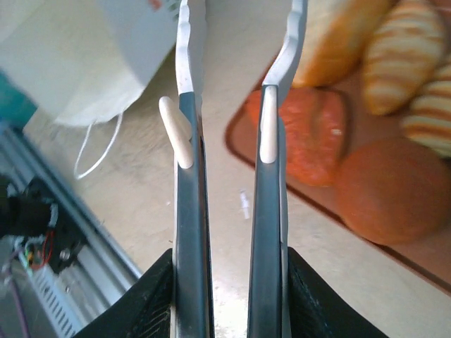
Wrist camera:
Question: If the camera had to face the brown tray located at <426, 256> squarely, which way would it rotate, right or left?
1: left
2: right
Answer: 2: right

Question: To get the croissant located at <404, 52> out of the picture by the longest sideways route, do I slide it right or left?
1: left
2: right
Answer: 1: left

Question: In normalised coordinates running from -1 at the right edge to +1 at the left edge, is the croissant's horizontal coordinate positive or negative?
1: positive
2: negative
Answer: 2: negative

